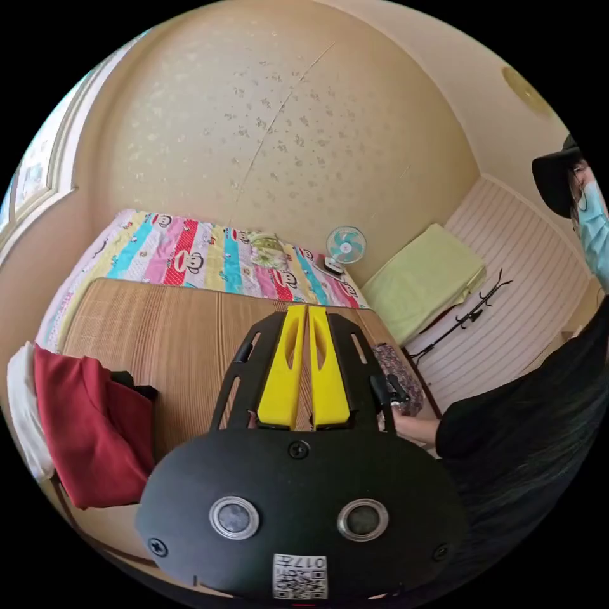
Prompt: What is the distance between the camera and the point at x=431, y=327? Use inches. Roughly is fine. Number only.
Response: 81

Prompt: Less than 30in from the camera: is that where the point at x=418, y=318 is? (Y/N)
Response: N

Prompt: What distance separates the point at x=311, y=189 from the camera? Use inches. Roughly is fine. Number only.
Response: 54

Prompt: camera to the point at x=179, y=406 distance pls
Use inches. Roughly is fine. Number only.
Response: 18

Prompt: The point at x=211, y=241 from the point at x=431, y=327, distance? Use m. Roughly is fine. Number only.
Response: 2.66

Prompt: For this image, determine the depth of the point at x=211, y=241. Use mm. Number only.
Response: 1144

